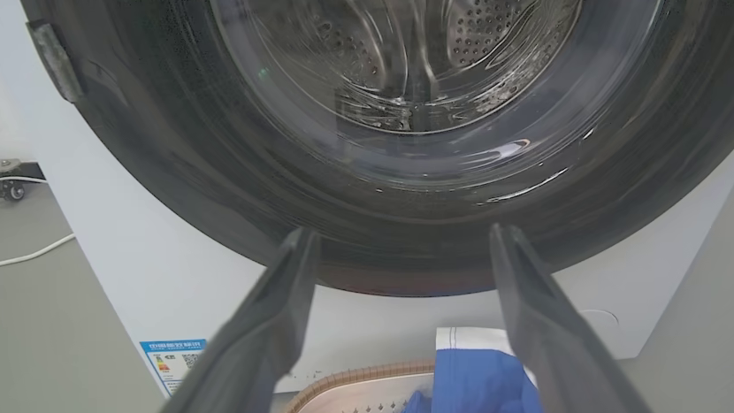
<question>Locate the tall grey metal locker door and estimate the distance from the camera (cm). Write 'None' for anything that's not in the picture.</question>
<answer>None</answer>
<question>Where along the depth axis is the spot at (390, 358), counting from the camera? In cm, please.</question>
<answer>50.2 centimeters.</answer>
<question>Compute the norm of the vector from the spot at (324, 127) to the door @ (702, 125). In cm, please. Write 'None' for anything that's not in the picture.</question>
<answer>29.4 centimeters.</answer>
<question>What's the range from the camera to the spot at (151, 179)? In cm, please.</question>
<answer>32.6 centimeters.</answer>
